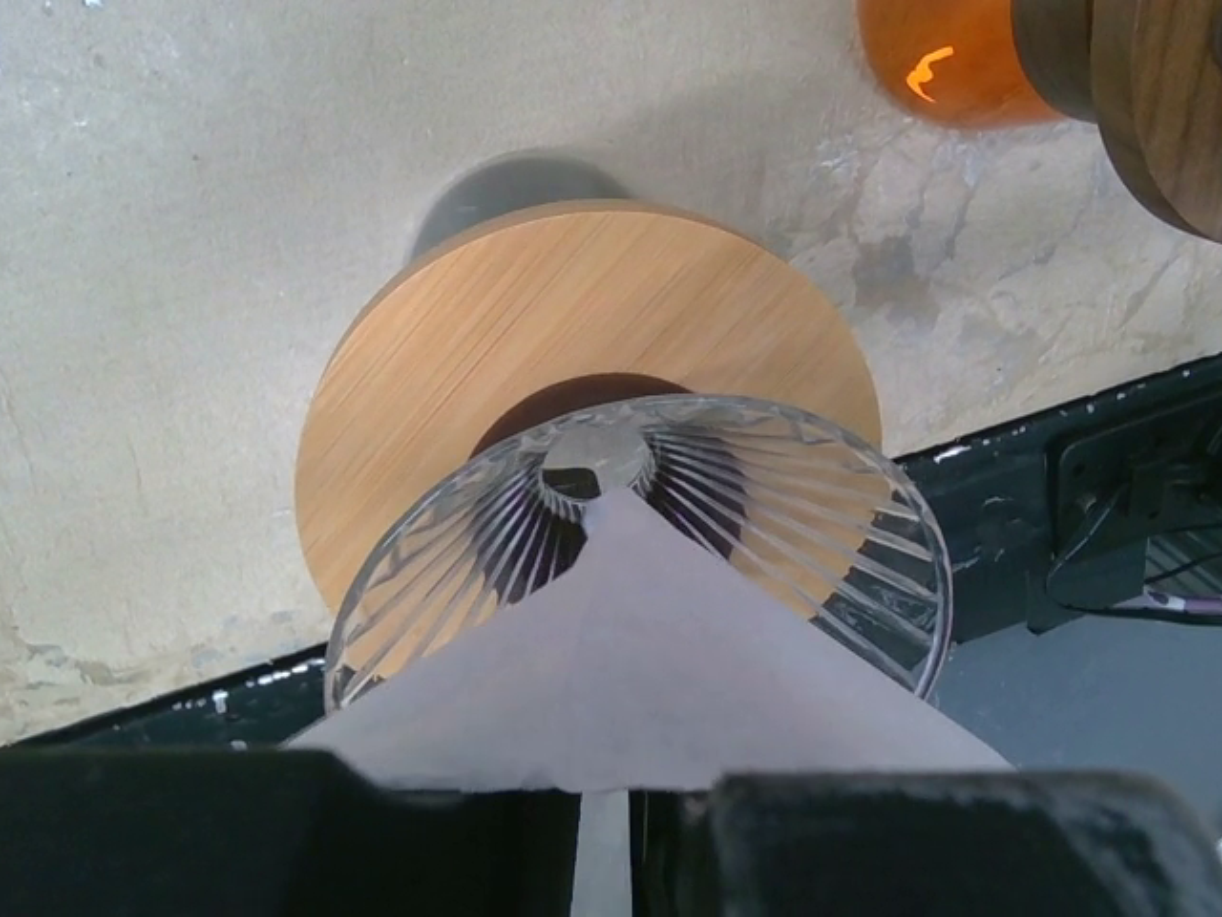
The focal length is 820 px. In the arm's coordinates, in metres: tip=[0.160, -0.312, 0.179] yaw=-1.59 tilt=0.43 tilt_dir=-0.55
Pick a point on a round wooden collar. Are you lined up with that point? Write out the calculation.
Round wooden collar: at (585, 287)
Going straight down, the gripper lands at: (538, 330)
Gap right in the image ≈ -0.002 m
Gap up in the image ≈ 0.052 m
Image right, in the arm's axes = (cos(yaw), sin(yaw)) = (cos(-1.59), sin(-1.59)) = (-0.019, -1.000)
Image up, in the arm's axes = (-sin(yaw), cos(yaw)) = (1.000, -0.019)
Move = gap right × image right + gap up × image up = -0.002 × (-0.019, -1.000) + 0.052 × (1.000, -0.019) = (0.052, 0.001) m
Goal = tip + move = (0.160, -0.312) + (0.052, 0.001) = (0.212, -0.311) m
Length of the move = √(0.052² + 0.001²) = 0.052 m
Lined up (within 0.02 m)? 0.052 ≥ 0.02, so no
